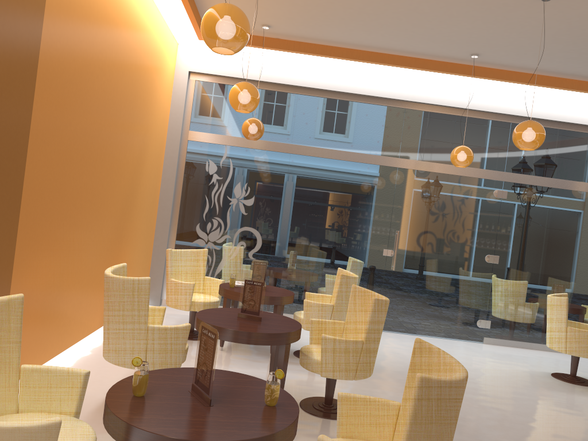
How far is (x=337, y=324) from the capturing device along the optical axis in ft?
15.0

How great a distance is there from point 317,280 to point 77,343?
11.8ft

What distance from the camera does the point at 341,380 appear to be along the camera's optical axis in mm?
5061

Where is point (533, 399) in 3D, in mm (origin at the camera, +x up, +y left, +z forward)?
(-1843, -2457, 5231)

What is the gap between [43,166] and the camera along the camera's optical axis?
12.3ft

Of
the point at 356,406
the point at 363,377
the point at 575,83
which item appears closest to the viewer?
the point at 356,406

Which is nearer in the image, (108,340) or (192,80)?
(108,340)

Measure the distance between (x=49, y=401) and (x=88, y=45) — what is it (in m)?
3.00

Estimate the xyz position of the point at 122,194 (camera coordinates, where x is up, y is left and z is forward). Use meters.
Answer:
(0.29, 1.93, 5.71)

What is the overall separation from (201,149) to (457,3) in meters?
4.01

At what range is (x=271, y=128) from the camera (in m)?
7.63

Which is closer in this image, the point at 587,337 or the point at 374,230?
the point at 587,337

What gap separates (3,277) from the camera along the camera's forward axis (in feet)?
11.1

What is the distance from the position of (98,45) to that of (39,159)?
1.39 metres

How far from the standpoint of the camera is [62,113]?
395 cm

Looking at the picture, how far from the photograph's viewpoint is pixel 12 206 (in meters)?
3.38

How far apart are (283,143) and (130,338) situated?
463 centimetres

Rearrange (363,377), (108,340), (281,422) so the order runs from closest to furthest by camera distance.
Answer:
(281,422), (108,340), (363,377)

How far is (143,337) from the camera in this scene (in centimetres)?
356

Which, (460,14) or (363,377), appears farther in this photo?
(460,14)

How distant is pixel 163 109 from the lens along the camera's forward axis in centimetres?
709

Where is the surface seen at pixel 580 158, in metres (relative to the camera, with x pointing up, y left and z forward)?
(0.95, -4.39, 7.80)

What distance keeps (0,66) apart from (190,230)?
470 centimetres
